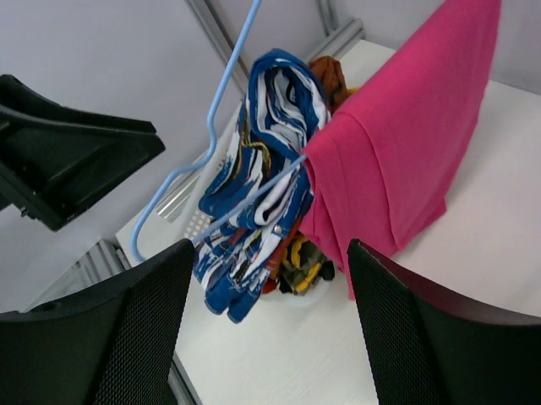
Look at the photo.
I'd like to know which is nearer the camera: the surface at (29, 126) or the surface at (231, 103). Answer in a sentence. The surface at (29, 126) is nearer.
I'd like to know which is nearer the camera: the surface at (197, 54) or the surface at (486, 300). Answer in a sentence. The surface at (486, 300) is nearer.
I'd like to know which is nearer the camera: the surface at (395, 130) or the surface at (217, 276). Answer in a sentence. The surface at (395, 130) is nearer.
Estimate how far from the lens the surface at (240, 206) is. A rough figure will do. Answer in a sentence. Its depth is about 0.36 metres.
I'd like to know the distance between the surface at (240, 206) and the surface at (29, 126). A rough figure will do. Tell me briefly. ~0.20 metres
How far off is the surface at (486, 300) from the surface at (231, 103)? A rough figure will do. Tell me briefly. About 0.60 metres.
